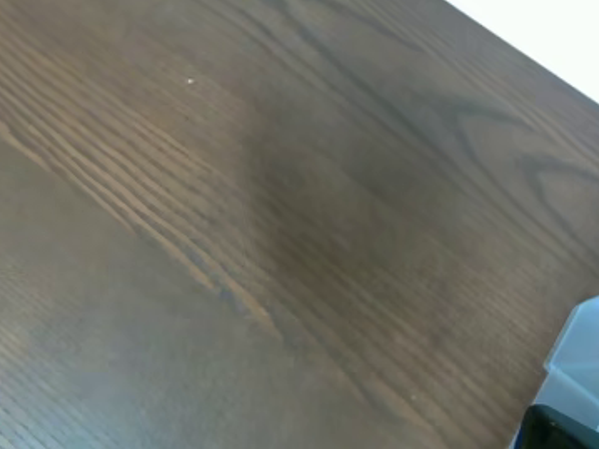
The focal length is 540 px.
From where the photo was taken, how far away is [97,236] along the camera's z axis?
0.389 metres

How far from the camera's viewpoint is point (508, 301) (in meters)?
0.451

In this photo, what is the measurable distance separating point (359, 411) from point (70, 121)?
31.2cm

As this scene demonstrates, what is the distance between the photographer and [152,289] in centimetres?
38.6

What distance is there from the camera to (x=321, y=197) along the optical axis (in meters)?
0.441

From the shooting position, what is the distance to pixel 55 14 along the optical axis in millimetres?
439

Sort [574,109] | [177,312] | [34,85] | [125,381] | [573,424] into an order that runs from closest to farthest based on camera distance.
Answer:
[573,424]
[125,381]
[177,312]
[34,85]
[574,109]

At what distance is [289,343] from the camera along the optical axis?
39.8cm

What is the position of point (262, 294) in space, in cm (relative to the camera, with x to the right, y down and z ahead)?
(-2.9, 5.3, 40.5)

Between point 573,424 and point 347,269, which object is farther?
point 347,269

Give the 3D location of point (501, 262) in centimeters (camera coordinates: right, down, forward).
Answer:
(16.3, 3.2, 46.0)

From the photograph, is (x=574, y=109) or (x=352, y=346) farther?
(x=574, y=109)

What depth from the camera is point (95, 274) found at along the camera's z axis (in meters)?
0.380

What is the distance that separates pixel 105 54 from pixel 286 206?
0.195m

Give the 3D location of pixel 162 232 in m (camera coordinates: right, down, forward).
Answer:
(-0.104, 0.006, 0.401)

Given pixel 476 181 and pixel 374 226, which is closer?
pixel 374 226

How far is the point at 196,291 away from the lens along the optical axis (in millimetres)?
393

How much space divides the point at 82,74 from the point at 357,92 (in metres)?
0.231

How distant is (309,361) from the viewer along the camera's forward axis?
39.7cm

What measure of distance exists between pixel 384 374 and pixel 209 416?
0.133m

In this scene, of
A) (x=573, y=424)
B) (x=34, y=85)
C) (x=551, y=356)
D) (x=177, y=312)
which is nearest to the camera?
(x=573, y=424)

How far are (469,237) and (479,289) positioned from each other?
1.70 inches

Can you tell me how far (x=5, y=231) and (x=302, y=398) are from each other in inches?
9.73
